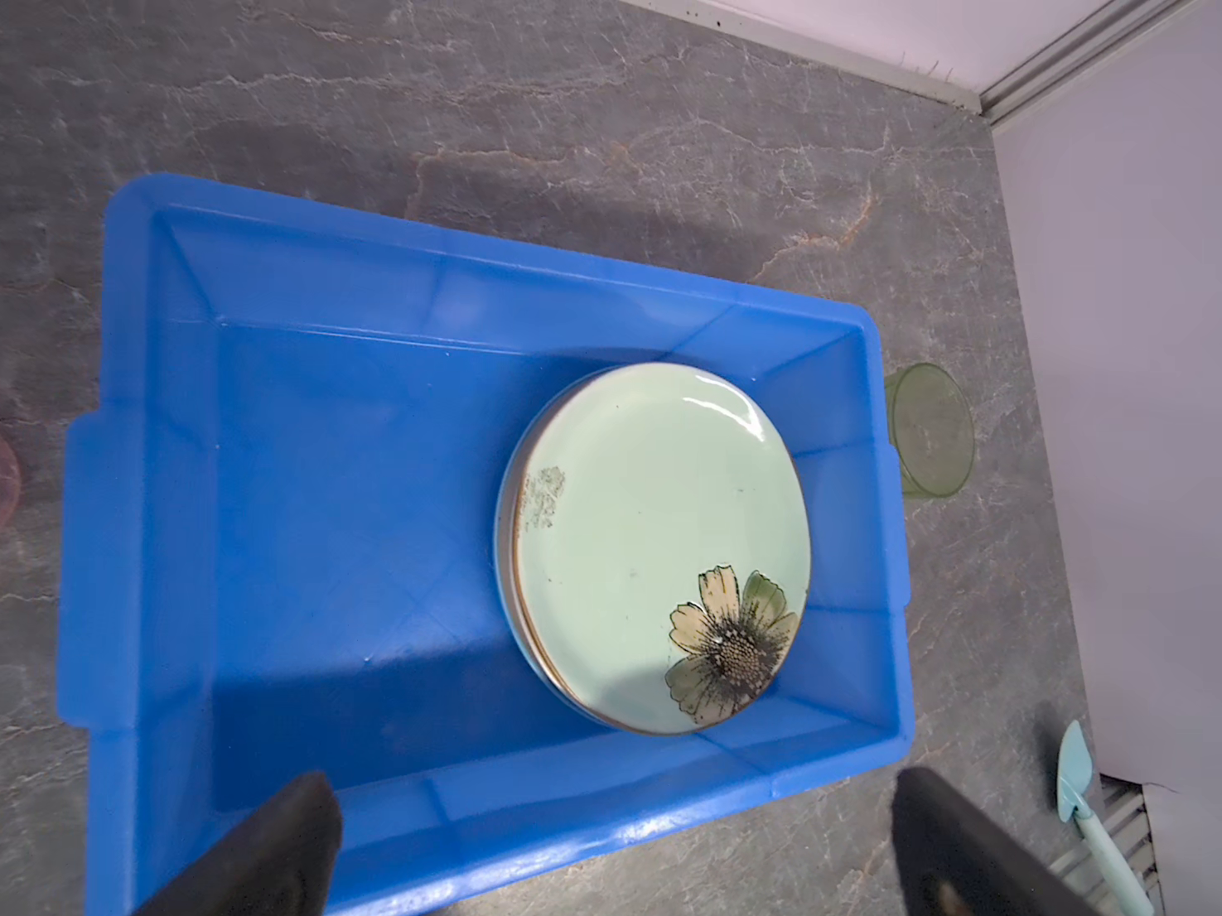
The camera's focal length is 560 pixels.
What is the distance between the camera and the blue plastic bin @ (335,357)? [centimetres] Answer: 28.9
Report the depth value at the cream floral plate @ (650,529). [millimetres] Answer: 332
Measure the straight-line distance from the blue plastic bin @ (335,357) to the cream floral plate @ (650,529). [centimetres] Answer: 19.2
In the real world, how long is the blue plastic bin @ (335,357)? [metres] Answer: 0.374
